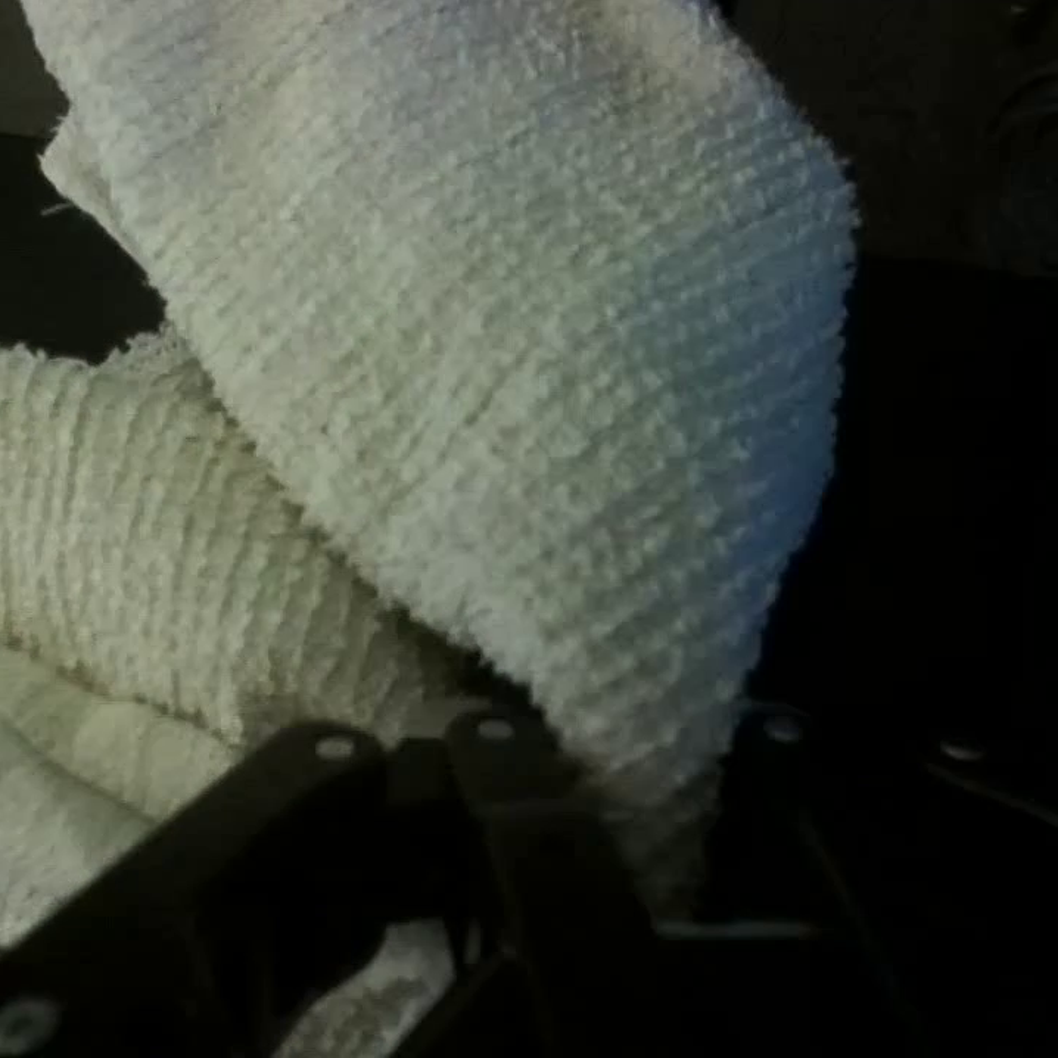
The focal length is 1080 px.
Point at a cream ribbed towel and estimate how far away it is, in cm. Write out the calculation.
Position in the image: (475, 208)
Edge pixels: (281, 482), (771, 82)
Span in the image = sqrt((771 - 281)**2 + (482 - 82)**2) = 633 px
Actual span ~ 8.3 cm
Distance = focal length * actual span / span in the image = 1080 * 8.3 / 633 = 14.2 cm
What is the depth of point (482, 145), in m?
0.138
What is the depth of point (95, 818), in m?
0.152
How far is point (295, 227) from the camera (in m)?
0.141
